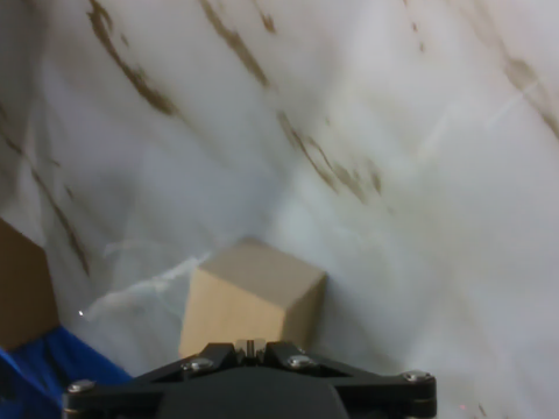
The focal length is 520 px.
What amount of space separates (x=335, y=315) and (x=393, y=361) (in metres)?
0.041

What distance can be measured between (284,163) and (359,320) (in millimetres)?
103

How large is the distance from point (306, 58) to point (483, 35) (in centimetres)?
8.9

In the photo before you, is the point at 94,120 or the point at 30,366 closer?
the point at 94,120

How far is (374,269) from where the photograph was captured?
0.988 ft

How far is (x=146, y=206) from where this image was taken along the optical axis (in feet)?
1.237

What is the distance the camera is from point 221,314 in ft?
0.940

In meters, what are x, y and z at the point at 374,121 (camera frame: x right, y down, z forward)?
(0.050, -0.046, 0.278)

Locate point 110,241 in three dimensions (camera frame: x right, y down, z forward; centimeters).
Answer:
(-13.2, 2.5, 40.6)

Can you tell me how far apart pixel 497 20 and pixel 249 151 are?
0.491 feet

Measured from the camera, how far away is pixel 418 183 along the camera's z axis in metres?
0.275

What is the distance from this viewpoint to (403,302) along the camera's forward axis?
0.298m

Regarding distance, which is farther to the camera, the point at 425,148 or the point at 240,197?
the point at 240,197

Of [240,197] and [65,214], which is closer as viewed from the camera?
[240,197]

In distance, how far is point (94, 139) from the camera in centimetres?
38.3

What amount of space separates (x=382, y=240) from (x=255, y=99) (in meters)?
0.109

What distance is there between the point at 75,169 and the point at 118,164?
4.7 centimetres

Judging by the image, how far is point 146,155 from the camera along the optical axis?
14.30 inches

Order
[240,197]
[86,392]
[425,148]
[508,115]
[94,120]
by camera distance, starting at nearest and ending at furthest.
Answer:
[86,392]
[508,115]
[425,148]
[240,197]
[94,120]

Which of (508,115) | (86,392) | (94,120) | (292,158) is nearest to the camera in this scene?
(86,392)

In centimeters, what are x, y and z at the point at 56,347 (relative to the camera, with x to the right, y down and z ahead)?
(-18.3, 11.3, 42.8)

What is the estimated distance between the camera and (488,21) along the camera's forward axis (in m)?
0.240

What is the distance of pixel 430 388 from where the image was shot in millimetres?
120
